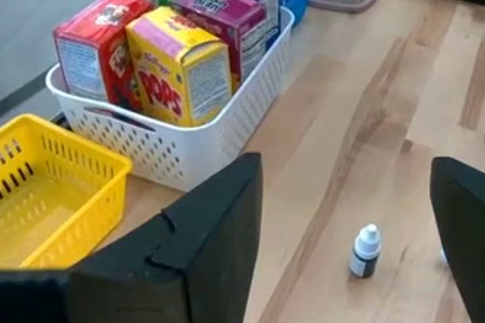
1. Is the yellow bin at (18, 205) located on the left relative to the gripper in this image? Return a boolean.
True
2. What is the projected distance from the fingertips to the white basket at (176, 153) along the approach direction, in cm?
21.3 centimetres
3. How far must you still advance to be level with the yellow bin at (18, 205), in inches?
8.5 inches
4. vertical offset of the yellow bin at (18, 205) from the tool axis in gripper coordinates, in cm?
15.4 centimetres down
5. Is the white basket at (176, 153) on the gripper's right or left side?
Left
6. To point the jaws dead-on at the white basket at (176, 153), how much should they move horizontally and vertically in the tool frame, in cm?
10.5 centimetres to the left, 10.5 centimetres down
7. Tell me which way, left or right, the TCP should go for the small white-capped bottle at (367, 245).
Right
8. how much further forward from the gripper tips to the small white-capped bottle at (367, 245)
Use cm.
17.1 centimetres
